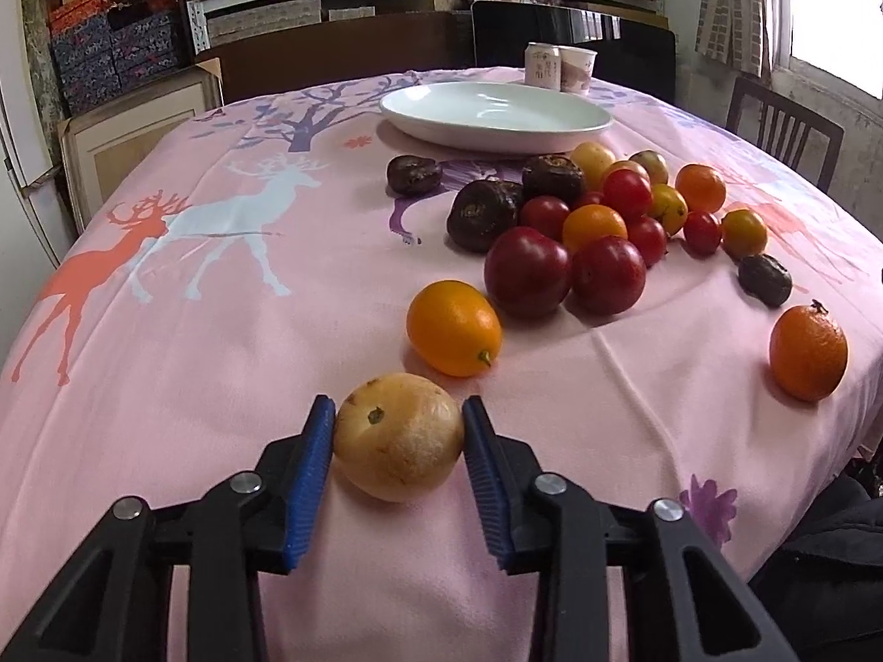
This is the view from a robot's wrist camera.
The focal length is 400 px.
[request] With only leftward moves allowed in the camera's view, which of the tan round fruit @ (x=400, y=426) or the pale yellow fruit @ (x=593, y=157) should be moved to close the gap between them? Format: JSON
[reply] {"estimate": "the pale yellow fruit"}
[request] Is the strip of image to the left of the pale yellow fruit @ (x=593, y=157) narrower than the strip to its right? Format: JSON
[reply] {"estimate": "no"}
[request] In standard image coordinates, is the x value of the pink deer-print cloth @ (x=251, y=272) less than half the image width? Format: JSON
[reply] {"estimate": "yes"}
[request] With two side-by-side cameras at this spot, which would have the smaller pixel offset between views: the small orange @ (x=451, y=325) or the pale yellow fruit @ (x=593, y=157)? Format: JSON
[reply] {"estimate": "the pale yellow fruit"}
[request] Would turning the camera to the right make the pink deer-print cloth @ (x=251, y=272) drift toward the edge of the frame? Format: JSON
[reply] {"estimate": "yes"}
